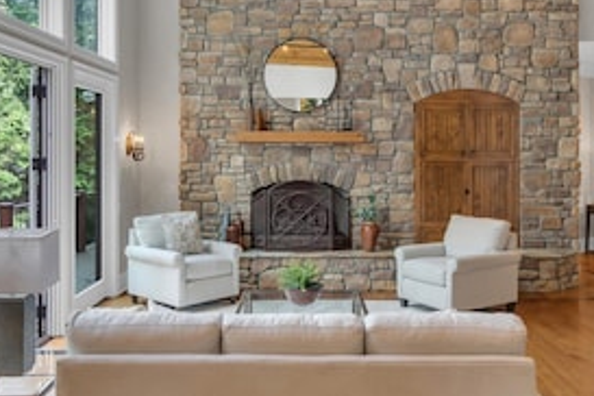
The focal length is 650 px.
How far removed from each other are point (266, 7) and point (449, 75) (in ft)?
7.57

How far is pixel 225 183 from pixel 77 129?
6.81ft

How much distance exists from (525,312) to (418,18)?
349 centimetres

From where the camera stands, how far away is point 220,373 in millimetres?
2665

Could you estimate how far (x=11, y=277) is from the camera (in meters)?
2.78

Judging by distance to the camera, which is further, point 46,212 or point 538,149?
point 538,149

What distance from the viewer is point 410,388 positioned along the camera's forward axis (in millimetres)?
2661

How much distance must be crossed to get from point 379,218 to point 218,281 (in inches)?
87.2

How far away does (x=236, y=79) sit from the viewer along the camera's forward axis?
25.1ft

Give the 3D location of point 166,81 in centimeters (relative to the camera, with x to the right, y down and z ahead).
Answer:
(-161, -145, 792)

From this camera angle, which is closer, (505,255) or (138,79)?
(505,255)

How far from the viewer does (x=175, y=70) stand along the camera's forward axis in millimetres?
7917

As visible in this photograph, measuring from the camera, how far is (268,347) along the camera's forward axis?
271 centimetres

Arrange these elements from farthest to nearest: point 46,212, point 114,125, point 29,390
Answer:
point 114,125 → point 46,212 → point 29,390

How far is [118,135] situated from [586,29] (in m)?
5.65

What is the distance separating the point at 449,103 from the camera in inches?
305

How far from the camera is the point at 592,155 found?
32.6ft

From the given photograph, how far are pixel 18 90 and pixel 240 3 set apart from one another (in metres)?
3.12

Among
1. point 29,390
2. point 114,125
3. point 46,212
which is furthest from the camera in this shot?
point 114,125

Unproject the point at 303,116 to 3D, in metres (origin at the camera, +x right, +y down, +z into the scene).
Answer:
(0.07, -0.99, 7.66)

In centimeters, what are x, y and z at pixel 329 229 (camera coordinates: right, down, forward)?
(38, 35, 776)

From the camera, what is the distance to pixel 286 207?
7790 millimetres

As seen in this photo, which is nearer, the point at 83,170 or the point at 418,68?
the point at 83,170
